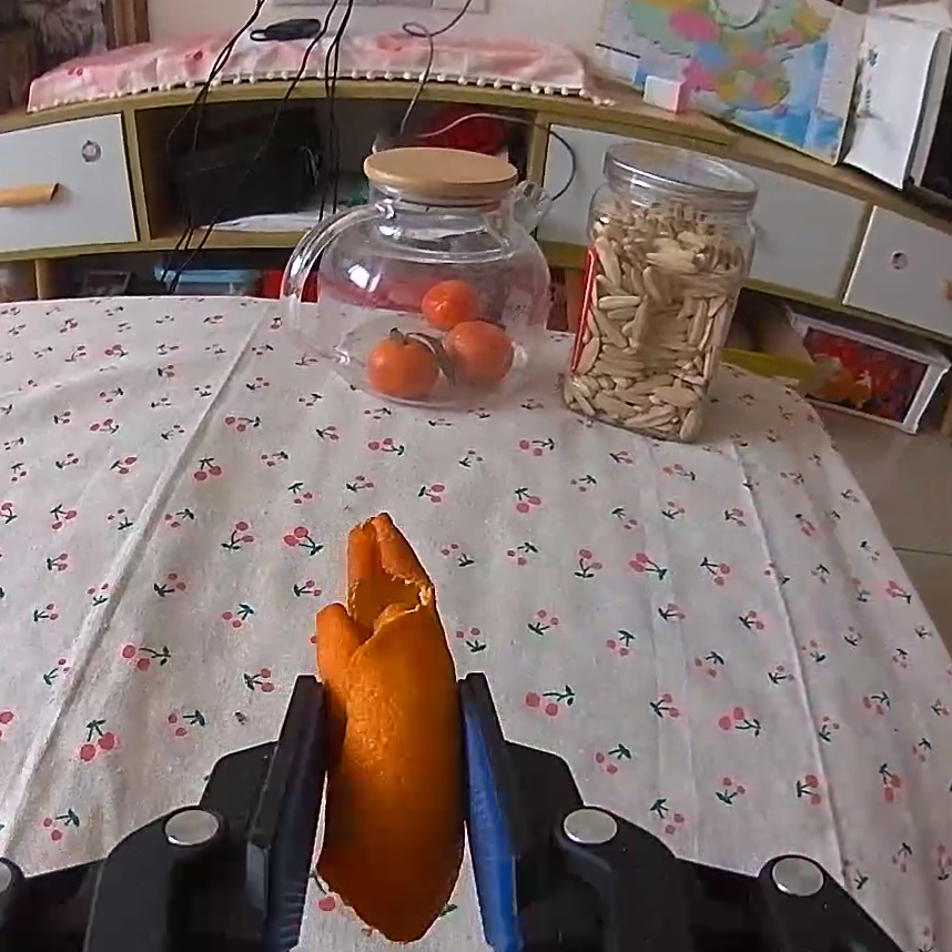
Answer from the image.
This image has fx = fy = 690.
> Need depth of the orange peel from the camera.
3.6 inches.
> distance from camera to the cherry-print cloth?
11.0 inches.
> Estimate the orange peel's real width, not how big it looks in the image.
0.8 inches.
